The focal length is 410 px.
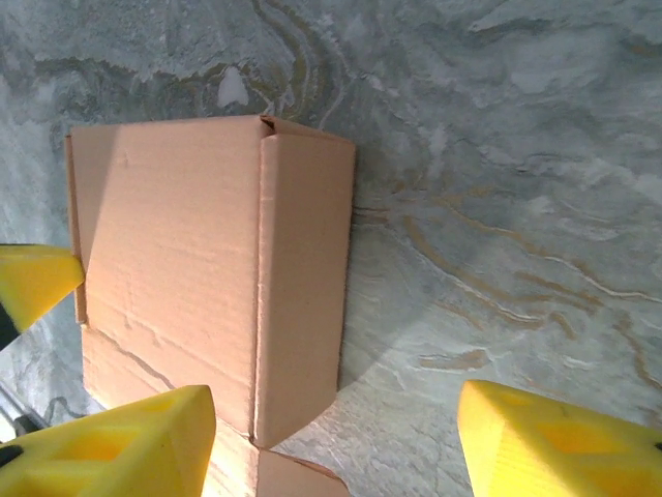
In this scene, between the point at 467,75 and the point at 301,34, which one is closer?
the point at 467,75

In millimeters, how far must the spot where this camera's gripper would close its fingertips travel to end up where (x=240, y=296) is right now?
50

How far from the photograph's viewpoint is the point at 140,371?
0.18 metres

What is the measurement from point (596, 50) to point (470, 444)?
0.10m

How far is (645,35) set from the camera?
9.5 cm

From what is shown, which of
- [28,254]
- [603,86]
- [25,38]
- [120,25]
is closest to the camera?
[603,86]

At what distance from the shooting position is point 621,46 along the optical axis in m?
0.10

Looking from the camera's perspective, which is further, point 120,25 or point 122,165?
point 120,25

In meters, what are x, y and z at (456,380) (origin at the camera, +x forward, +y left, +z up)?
(0.132, -0.041, -0.043)

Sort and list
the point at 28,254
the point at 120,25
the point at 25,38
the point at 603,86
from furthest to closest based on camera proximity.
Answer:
the point at 25,38
the point at 120,25
the point at 28,254
the point at 603,86

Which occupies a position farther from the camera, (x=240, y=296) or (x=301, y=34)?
(x=301, y=34)

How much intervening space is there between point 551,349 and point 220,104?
16.8cm

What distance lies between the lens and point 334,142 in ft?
0.44

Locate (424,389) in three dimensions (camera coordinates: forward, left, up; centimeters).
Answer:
(14.0, -3.2, -4.9)

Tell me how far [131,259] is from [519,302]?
0.15m

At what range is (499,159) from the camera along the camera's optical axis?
0.385 ft

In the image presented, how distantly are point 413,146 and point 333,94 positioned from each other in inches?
1.55

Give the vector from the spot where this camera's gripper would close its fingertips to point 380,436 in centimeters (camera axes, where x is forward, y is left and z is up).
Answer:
(6.0, -1.7, -3.6)

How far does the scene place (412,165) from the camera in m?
0.13

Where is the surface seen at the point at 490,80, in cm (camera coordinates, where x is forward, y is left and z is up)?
(11.6, -4.6, 4.9)

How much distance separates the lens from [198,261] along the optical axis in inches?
5.55

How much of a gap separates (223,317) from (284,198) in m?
0.05

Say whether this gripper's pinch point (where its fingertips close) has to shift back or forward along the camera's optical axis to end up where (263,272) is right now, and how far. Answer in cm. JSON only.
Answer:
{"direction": "forward", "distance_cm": 2.8}

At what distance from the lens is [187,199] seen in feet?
0.46

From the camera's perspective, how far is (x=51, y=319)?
1.186ft

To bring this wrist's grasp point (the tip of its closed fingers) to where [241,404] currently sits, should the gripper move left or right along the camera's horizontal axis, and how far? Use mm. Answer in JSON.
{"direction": "left", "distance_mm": 31}

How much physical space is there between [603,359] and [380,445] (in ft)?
0.28
